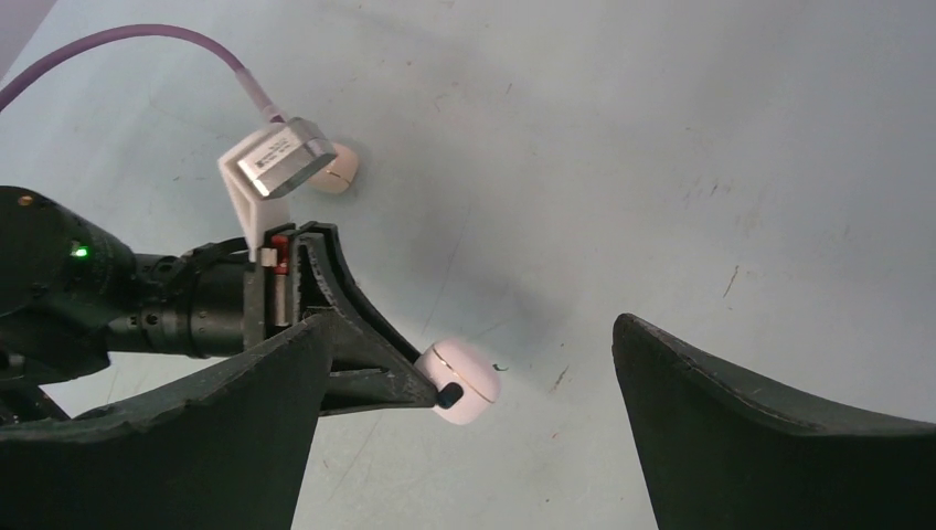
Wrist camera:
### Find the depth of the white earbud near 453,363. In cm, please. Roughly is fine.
28 cm

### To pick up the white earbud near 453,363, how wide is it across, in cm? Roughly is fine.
3 cm

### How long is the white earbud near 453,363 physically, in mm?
50 mm

